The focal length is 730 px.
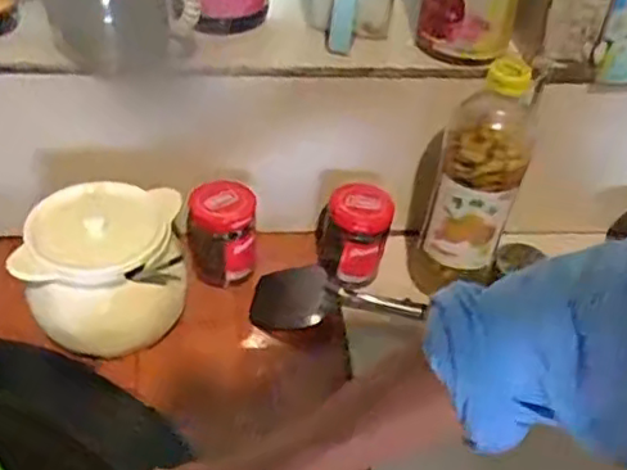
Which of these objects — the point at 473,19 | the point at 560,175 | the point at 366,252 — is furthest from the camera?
the point at 560,175

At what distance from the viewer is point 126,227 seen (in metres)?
0.64

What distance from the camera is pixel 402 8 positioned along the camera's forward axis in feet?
2.36

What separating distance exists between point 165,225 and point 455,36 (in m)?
0.33

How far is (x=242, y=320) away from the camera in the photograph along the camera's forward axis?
2.487ft

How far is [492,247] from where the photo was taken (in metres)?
0.75

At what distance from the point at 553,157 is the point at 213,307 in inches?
16.90

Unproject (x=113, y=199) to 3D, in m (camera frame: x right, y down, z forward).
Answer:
(-0.179, -0.031, 0.657)

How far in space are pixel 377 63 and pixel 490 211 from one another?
212 mm

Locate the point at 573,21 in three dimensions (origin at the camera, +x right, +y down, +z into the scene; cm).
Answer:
(24.3, -19.9, 69.4)

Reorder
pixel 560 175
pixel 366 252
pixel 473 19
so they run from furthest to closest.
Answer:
pixel 560 175 > pixel 366 252 > pixel 473 19

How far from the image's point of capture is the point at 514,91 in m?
0.76

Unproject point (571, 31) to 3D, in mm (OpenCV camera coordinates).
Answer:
(244, -192, 705)

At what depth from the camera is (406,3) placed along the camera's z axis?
2.340 feet

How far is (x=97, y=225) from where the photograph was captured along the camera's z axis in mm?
637

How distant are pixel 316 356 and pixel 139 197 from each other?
0.25 m

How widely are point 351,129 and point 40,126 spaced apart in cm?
31.8

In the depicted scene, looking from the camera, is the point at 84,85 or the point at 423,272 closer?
the point at 84,85

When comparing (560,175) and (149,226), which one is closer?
(149,226)

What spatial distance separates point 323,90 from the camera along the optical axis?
0.76 meters

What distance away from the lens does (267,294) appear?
0.77 m

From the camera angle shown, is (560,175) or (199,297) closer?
(199,297)

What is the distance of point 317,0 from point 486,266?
0.33m
